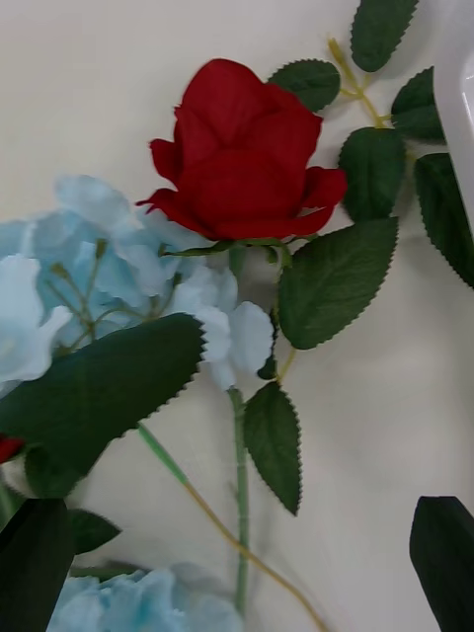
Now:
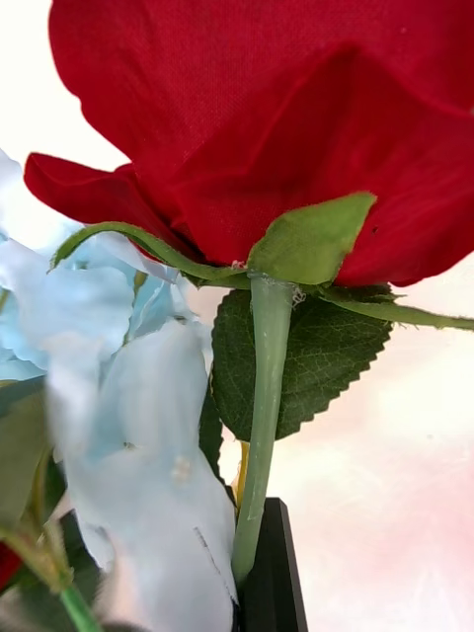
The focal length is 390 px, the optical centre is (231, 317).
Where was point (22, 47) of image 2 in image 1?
[73, 85]
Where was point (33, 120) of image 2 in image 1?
[73, 134]
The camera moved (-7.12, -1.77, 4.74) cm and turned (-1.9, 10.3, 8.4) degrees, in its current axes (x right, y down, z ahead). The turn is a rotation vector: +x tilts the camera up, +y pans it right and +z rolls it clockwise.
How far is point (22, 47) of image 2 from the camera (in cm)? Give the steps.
Match in image 1: (73, 85)
Lens distortion: small
Without the rotation = (73, 85) rotated by (1.9, -10.3, -8.4) degrees = (-60, 76)
Parallax in x = -60 - 22 = -82 px
Pixels from centre = -60 - 231 = -291 px
Depth = (focal length * move right - pixels from centre * move ahead) / parallax = (390 * (-7.12) - (-291) * 4.74) / (-82) = (-2776.8 - (-1379.34)) / (-82) = -1397.46 / (-82) = 17.0 cm
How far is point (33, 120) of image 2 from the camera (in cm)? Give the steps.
Match in image 1: (73, 134)
Lens distortion: small
Without the rotation = (73, 134) rotated by (1.9, -10.3, -8.4) degrees = (-50, 131)
Parallax in x = -50 - 33 = -83 px
Pixels from centre = -50 - 231 = -281 px
Depth = (focal length * move right - pixels from centre * move ahead) / parallax = (390 * (-7.12) - (-281) * 4.74) / (-83) = (-2776.8 - (-1331.94)) / (-83) = -1444.86 / (-83) = 17.4 cm
